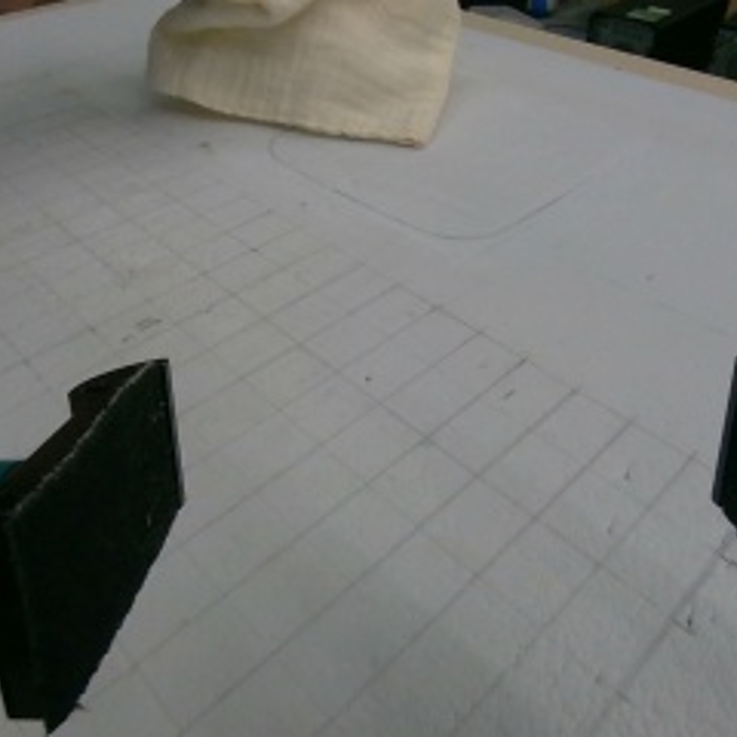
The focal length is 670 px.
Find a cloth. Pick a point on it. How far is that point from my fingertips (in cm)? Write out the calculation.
Where the fingertips would meet: pixel (429, 406), depth ≈ 11.2 cm
Cloth: pixel (317, 53), depth ≈ 34.5 cm
Forward = object depth − fingertip depth = 34.5 − 11.2 = 23.3 cm
Right of the fingertips ≈ -3.9 cm
Down from the fingertips ≈ -16.9 cm
Distance = √(forward² + right² + down²) = √(23.3² + (-3.9)² + (-16.9)²) = 29.0 cm
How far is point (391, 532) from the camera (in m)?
0.171
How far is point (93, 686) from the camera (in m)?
0.144
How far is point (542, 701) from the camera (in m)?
0.140
